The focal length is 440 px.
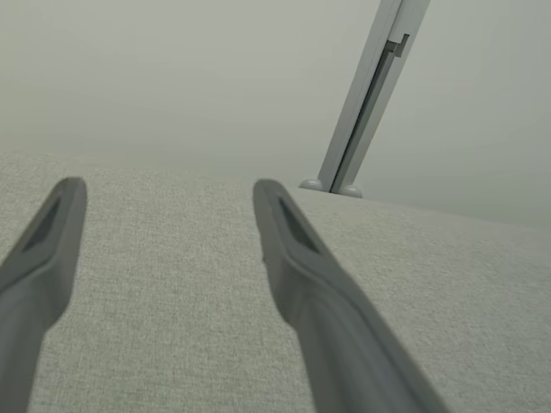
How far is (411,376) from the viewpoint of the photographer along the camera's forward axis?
69 millimetres

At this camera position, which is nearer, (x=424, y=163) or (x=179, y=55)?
(x=179, y=55)

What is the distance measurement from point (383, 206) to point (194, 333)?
289mm

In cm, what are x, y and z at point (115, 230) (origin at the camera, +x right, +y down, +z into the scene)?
(-12.0, 1.9, 32.3)

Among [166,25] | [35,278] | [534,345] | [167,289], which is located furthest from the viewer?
[166,25]

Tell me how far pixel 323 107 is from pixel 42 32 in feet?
1.531

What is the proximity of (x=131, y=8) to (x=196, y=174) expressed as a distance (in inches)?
13.49

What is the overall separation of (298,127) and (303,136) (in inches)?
0.74

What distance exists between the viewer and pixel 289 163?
78.8 cm

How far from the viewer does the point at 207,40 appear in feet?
2.154

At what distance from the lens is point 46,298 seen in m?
0.075

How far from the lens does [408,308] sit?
338 millimetres

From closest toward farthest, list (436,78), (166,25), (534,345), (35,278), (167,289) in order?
(35,278), (167,289), (534,345), (166,25), (436,78)

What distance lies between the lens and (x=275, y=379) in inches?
10.01

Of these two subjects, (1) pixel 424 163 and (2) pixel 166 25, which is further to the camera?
(1) pixel 424 163

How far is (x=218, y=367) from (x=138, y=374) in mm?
44

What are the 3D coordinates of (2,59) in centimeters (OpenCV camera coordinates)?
(-43.4, -23.6, 62.1)

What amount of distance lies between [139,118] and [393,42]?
42.1 centimetres

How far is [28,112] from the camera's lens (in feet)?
2.204

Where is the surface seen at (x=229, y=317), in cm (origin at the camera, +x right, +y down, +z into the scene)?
(-2.9, 6.8, 28.0)

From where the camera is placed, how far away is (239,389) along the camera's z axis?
0.792 ft

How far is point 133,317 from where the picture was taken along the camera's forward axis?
25.8cm

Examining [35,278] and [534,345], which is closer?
[35,278]
